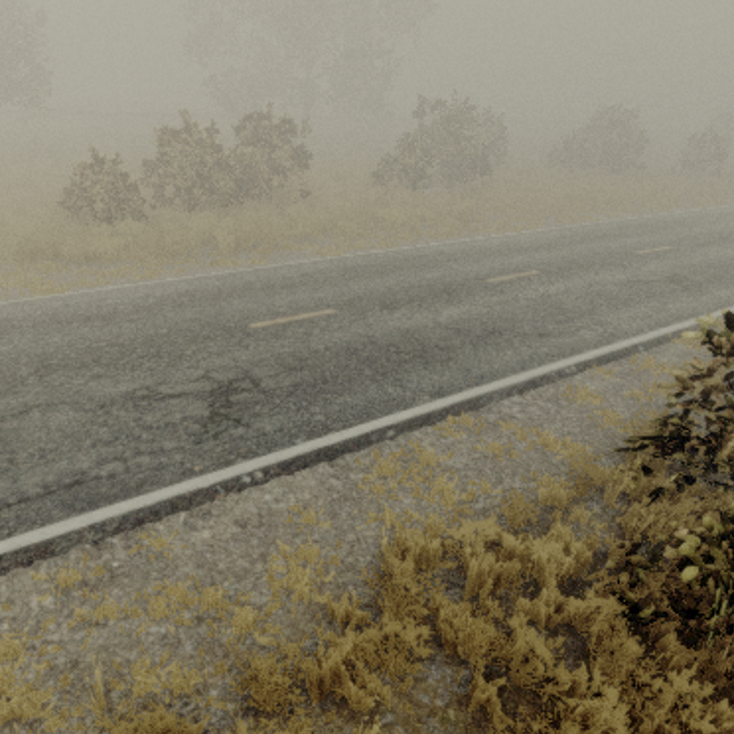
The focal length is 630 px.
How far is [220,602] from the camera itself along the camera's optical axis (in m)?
5.17

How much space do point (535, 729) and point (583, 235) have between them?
58.0ft

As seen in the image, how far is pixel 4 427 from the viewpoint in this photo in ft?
23.7

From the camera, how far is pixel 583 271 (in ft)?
51.0

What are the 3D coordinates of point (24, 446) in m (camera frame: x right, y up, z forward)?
(-3.86, -0.91, 6.91)

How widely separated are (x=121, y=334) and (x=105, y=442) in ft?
11.1

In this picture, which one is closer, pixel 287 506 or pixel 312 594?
pixel 312 594

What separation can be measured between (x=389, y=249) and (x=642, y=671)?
44.9ft

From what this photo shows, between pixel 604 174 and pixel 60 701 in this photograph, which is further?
pixel 604 174

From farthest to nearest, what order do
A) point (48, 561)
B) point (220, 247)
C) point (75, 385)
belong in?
point (220, 247) > point (75, 385) > point (48, 561)

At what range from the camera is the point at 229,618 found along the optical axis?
509cm

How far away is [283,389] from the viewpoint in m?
8.71

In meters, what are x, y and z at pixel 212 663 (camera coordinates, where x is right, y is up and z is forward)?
(-1.21, -2.32, 4.64)

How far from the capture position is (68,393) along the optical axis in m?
8.10

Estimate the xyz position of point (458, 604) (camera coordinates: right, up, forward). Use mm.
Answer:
(802, -2100, 5362)

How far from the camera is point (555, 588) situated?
5342 mm

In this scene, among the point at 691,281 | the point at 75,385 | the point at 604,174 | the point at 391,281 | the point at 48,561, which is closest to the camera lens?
the point at 48,561

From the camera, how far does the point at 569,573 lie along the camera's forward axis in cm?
563

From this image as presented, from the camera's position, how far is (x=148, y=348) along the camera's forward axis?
9.62 m

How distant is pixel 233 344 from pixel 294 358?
107 cm

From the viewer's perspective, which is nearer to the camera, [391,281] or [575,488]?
[575,488]
